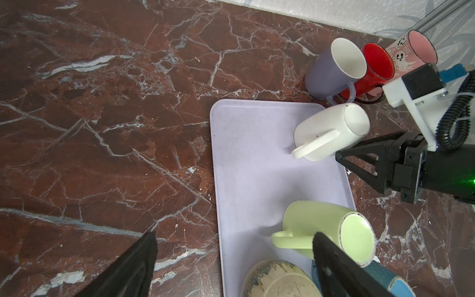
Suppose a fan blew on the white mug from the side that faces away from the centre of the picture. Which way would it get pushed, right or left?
left
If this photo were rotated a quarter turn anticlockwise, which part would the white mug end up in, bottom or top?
top
